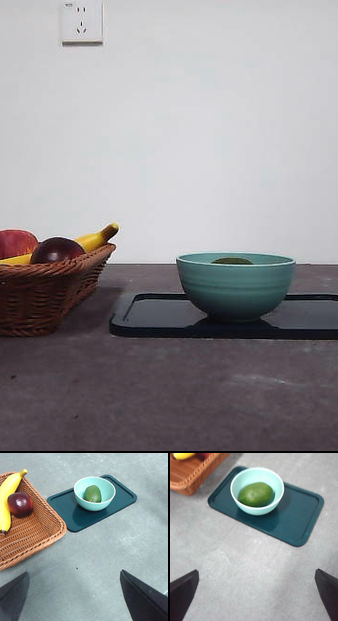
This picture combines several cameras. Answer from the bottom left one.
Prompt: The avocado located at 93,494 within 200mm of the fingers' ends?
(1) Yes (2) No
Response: 2

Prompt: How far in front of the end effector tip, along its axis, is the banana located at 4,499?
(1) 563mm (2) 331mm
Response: 2

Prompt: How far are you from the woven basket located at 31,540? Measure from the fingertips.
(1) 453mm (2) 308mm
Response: 2

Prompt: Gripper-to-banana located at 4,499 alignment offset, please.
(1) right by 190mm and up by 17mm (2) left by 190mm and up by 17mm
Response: 2

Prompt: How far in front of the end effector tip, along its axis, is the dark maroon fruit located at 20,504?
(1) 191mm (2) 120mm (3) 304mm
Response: 3

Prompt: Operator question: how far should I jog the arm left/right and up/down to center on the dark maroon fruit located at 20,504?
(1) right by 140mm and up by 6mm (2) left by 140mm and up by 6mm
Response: 2

